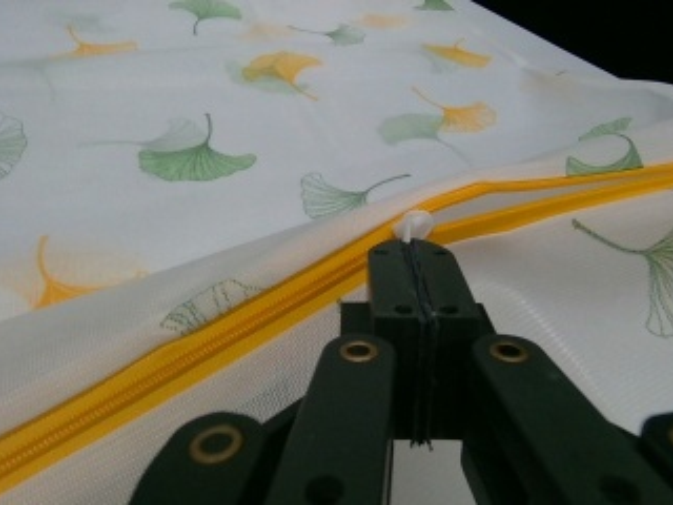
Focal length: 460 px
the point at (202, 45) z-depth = 325 millimetres
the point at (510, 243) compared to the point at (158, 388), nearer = the point at (158, 388)
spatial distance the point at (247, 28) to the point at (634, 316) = 329 millimetres
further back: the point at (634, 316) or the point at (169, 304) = the point at (634, 316)
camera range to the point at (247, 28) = 355 millimetres
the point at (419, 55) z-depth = 353 millimetres
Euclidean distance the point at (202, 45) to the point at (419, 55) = 162 millimetres
